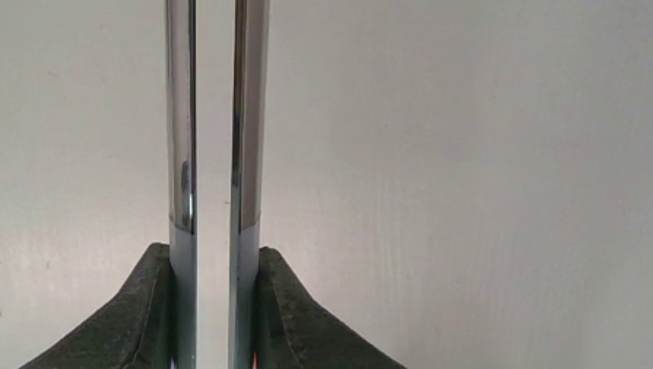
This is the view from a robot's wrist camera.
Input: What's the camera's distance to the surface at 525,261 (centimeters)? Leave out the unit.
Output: 34.6
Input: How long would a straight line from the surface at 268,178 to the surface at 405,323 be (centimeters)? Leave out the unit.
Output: 11.1
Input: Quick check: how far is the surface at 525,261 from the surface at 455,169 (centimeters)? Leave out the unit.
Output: 6.3
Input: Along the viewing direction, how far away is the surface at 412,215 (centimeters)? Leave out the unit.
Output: 33.5
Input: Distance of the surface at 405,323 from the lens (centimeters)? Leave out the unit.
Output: 35.4
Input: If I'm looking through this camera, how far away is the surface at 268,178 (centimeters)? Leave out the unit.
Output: 32.5
